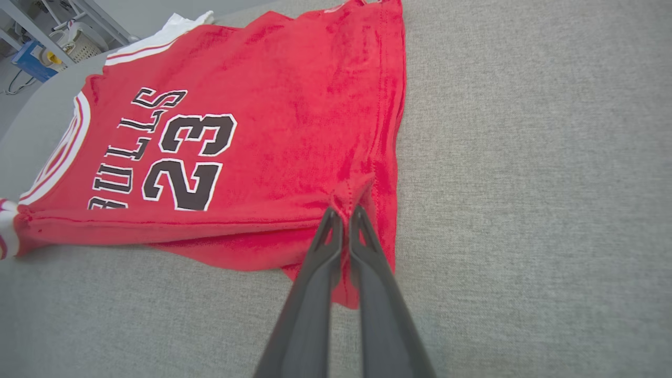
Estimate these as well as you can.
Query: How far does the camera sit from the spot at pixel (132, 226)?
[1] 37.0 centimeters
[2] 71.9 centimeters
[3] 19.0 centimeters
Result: 3
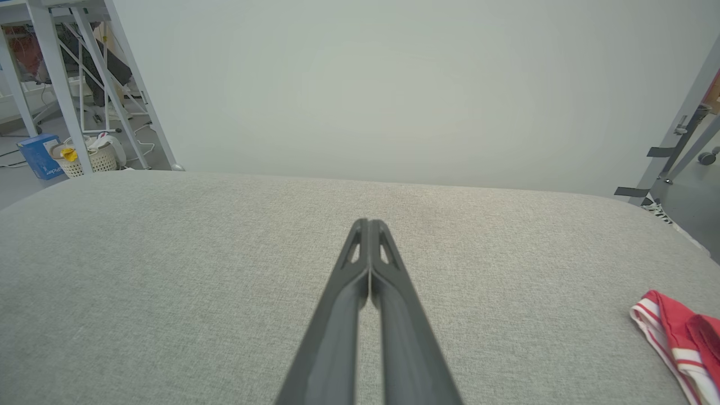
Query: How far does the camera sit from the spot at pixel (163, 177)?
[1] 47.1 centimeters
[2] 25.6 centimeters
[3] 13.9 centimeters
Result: 1
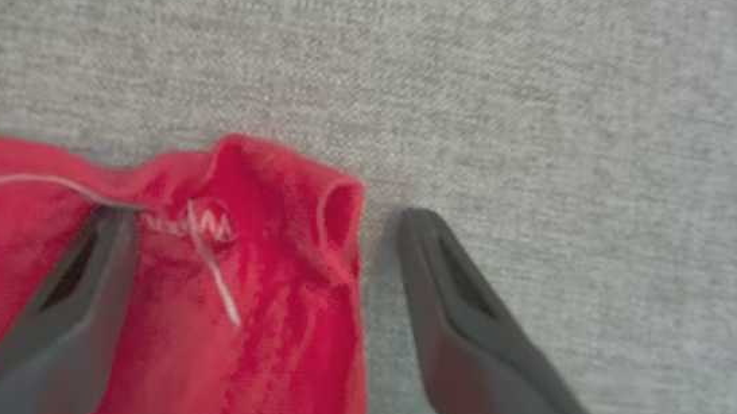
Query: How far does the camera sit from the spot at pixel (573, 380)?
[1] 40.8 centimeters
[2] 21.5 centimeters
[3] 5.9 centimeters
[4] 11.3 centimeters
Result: 4
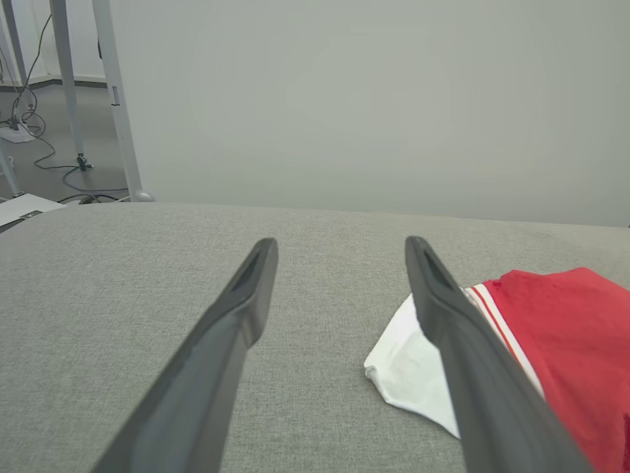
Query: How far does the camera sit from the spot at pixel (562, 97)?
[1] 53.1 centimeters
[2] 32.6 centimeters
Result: 1
